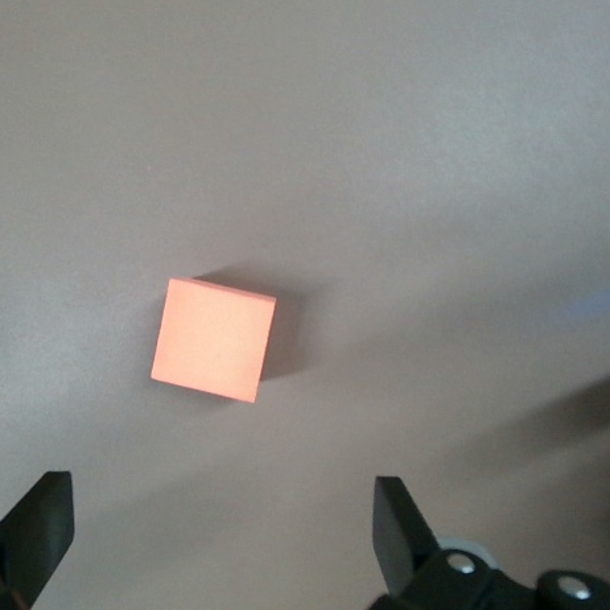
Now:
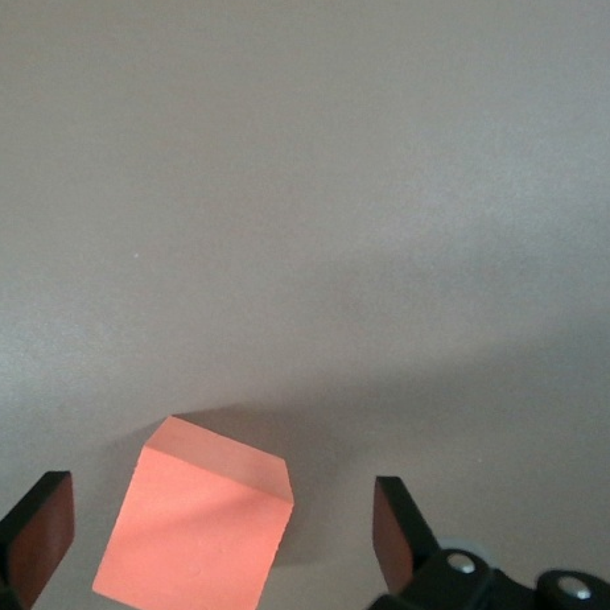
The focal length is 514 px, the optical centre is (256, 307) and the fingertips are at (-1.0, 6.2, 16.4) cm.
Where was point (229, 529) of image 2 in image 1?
[234, 326]
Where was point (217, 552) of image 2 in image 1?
[228, 342]
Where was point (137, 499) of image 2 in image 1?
[171, 314]
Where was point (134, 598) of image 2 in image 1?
[177, 379]
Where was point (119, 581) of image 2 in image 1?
[166, 370]
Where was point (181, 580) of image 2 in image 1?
[207, 363]
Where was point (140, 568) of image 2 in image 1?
[179, 360]
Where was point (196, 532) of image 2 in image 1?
[212, 331]
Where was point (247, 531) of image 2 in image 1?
[247, 326]
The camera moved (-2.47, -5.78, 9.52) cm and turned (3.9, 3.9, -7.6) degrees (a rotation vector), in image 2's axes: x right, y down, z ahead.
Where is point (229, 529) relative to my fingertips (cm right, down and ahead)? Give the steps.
Match in image 1: (234, 326)
Lens distortion: small
Without the rotation = (234, 326) rotated by (-3.9, -3.9, 7.6) degrees = (194, 356)
Shift in y = 356 - 529 = -173 px
Pixels from centre = 356 - 307 = 49 px
Depth = (focal length * move down - pixels from centre * move ahead) / shift = (514 * (-5.78) - 49 * 9.52) / (-173) = (-2970.92 - 466.48) / (-173) = -3437.4 / (-173) = 19.9 cm
Right of the camera = (x - centre x) * depth / focal length = (229 - 256) * 19.9 / 514 = -1.0 cm
Down from the camera = (y - centre y) * depth / focal length = (529 - 307) * 19.9 / 514 = 8.6 cm
Offset = (right, down, depth) - fingertips = (-1.0, 8.6, 19.9) - (-1.0, 6.2, 16.4) = (0.0, 2.4, 3.5) cm
Between the fingers? no
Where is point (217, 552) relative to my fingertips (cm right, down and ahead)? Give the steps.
Match in image 1: (228, 342)
Lens distortion: small
Without the rotation = (228, 342) rotated by (-3.9, -3.9, 7.6) degrees = (186, 371)
Shift in y = 371 - 552 = -181 px
Pixels from centre = 371 - 307 = 64 px
Depth = (focal length * move down - pixels from centre * move ahead) / shift = (514 * (-5.78) - 64 * 9.52) / (-181) = (-2970.92 - 609.28) / (-181) = -3580.2 / (-181) = 19.8 cm
Right of the camera = (x - centre x) * depth / focal length = (217 - 256) * 19.8 / 514 = -1.5 cm
Down from the camera = (y - centre y) * depth / focal length = (552 - 307) * 19.8 / 514 = 9.4 cm
Offset = (right, down, depth) - fingertips = (-1.5, 9.4, 19.8) - (-1.0, 6.2, 16.4) = (-0.5, 3.2, 3.4) cm
Between the fingers? no
